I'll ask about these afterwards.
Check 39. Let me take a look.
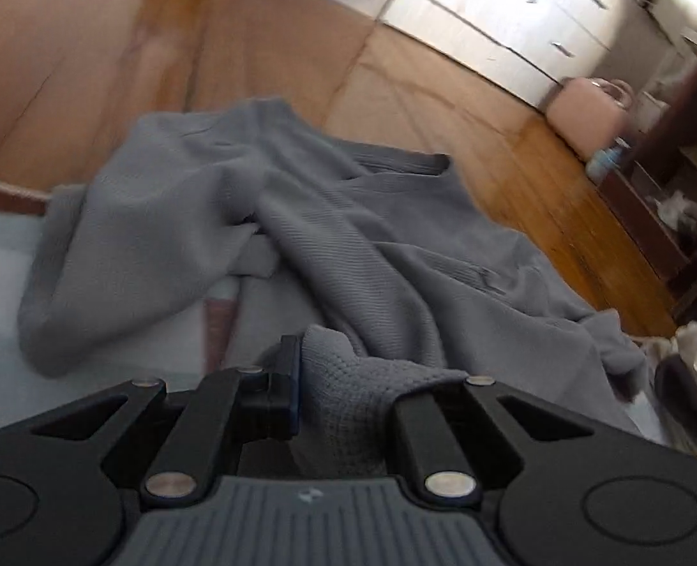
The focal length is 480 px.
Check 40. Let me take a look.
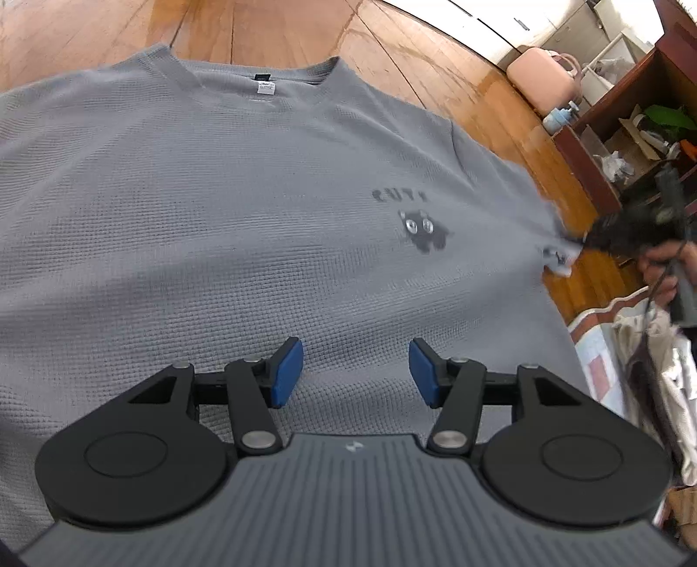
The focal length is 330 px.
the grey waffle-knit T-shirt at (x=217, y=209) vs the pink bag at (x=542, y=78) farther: The pink bag.
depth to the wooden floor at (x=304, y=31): 39 cm.
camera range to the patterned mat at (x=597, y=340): 37 cm.
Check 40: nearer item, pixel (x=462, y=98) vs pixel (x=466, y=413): Pixel (x=466, y=413).
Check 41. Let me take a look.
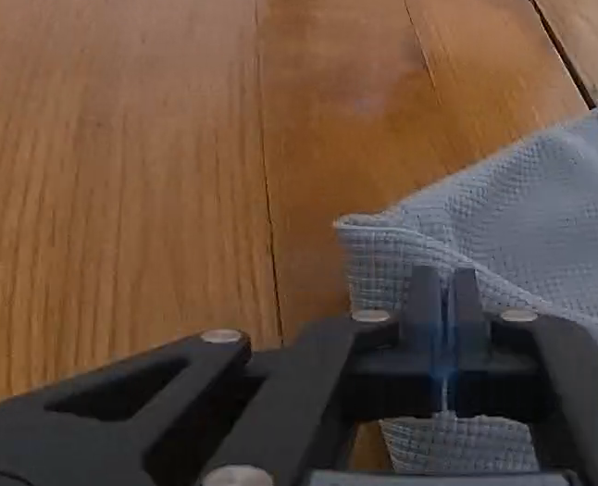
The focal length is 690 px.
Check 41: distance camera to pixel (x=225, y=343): 10 cm.
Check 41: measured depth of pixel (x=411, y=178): 23 cm.
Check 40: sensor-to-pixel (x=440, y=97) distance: 48 cm.
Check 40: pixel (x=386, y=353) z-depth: 18 cm.
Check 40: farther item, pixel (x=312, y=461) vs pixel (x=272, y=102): Pixel (x=272, y=102).
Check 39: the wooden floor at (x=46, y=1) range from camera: 41 cm.
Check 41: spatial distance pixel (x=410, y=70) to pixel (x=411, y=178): 6 cm.
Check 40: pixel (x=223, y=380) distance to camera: 9 cm.
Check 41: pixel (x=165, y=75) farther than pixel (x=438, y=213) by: 5 cm.
